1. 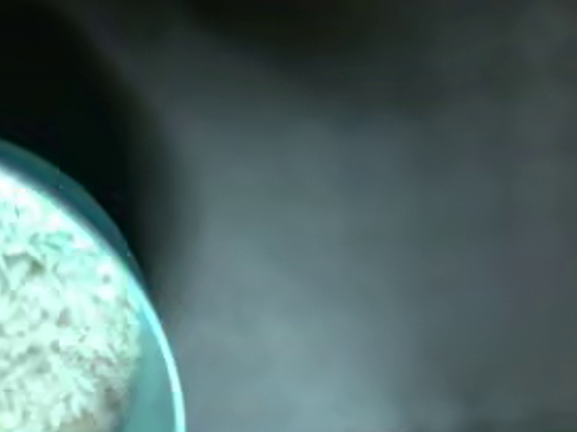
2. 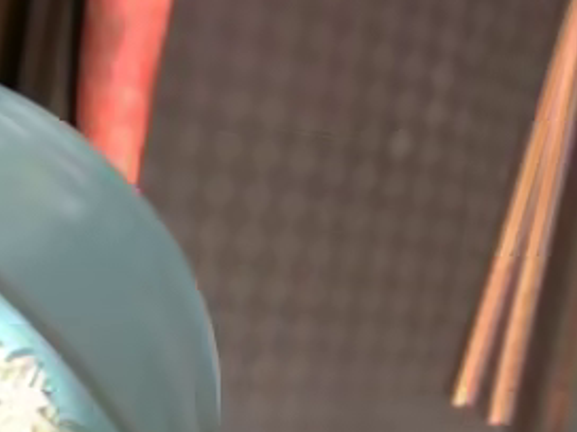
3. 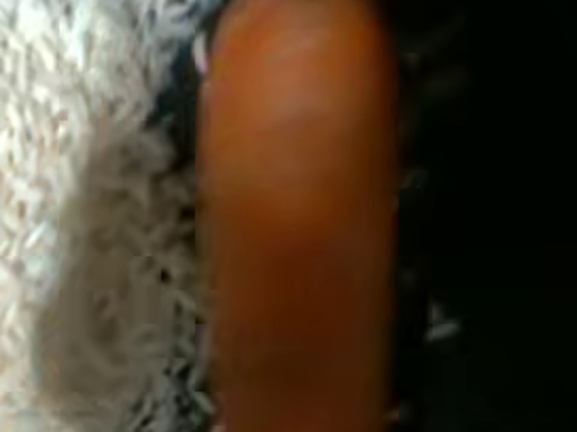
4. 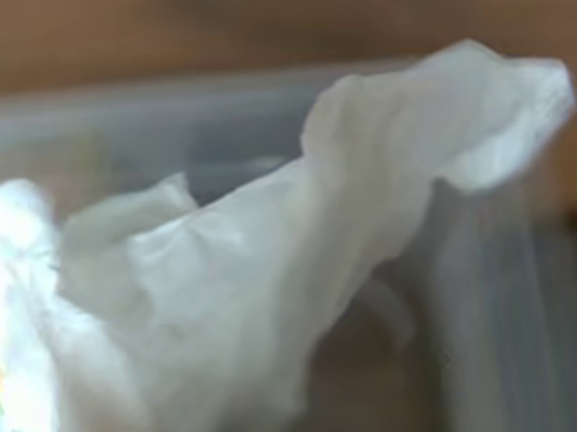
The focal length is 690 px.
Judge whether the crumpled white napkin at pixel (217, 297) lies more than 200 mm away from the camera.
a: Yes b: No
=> b
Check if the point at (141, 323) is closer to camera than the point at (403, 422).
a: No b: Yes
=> b
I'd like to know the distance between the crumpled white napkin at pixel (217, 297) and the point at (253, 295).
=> 6 mm
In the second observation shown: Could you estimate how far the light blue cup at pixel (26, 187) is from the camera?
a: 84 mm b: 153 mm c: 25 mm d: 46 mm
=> a
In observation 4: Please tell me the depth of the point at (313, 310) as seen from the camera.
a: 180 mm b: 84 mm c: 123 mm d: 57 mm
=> c
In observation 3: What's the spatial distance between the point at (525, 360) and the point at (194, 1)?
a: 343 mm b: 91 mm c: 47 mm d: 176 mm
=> b
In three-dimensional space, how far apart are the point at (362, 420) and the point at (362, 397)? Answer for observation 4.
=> 7 mm
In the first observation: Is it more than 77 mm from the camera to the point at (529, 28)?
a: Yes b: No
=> a
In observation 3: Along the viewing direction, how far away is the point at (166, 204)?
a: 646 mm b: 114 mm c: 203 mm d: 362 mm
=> b
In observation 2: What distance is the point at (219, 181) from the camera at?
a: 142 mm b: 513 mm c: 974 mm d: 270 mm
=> d
